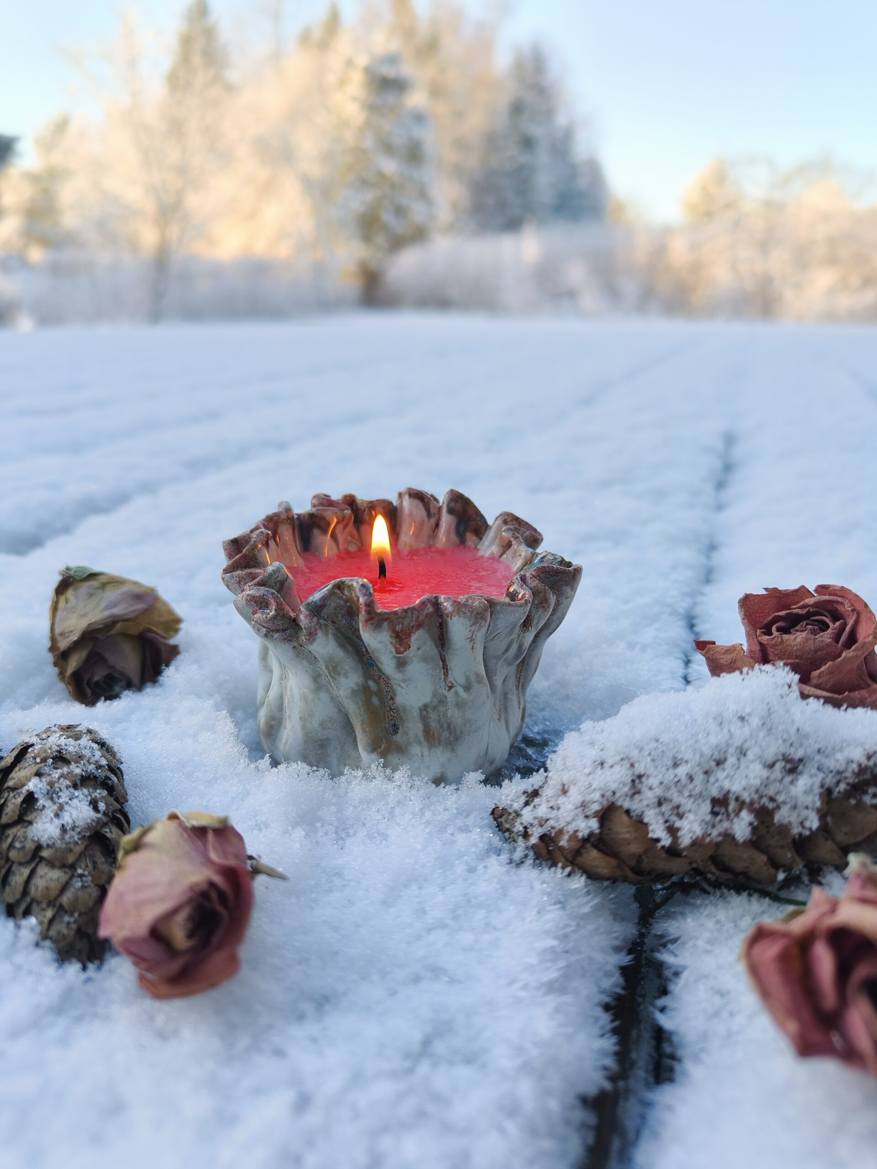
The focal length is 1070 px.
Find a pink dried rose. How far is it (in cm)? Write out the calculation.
Location: (182, 903)
Endpoints: (164, 996), (199, 811)
Span in the image = sqrt((199 - 164)**2 + (996 - 811)**2) = 188 px
Actual span ~ 4.0 cm
Distance from the camera = focal length * actual span / span in the image = 1070 * 4.0 / 188 = 22.8 cm
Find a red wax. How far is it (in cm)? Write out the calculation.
Location: (408, 573)
Endpoints: (289, 571), (514, 573)
Span in the image = sqrt((514 - 289)**2 + (573 - 571)**2) = 225 px
Actual span ~ 7.1 cm
Distance from the camera = focal length * actual span / span in the image = 1070 * 7.1 / 225 = 33.8 cm
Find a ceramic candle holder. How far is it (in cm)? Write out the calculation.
Location: (394, 656)
Endpoints: (243, 617), (541, 649)
Span in the image = sqrt((541 - 243)**2 + (649 - 617)**2) = 300 px
Actual span ~ 8.3 cm
Distance from the camera = focal length * actual span / span in the image = 1070 * 8.3 / 300 = 29.6 cm
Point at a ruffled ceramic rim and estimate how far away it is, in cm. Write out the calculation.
Location: (356, 529)
Endpoints: (226, 565), (577, 565)
Span in the image = 577 - 226 = 351 px
Actual span ~ 10.9 cm
Distance from the camera = focal length * actual span / span in the image = 1070 * 10.9 / 351 = 33.2 cm
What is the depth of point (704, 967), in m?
0.250
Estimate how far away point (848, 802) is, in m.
0.253
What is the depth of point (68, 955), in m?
0.250
